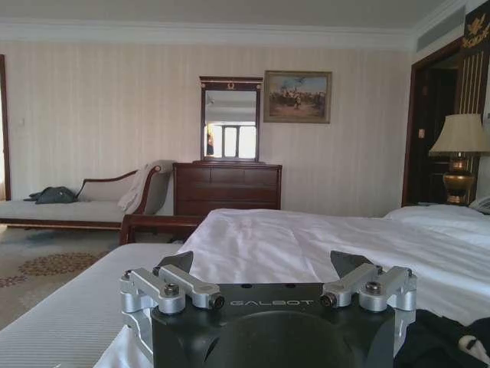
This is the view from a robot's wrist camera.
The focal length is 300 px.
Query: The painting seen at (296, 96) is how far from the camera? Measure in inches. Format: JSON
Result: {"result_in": 141.7}
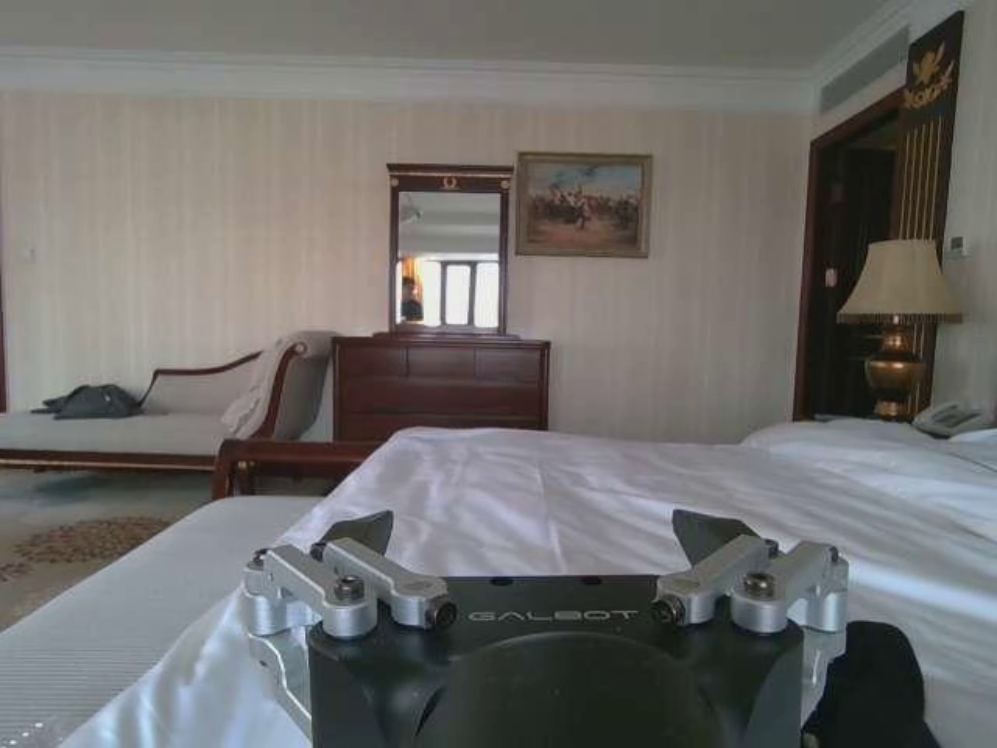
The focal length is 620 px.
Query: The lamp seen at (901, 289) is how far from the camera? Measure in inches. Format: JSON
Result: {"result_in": 92.6}
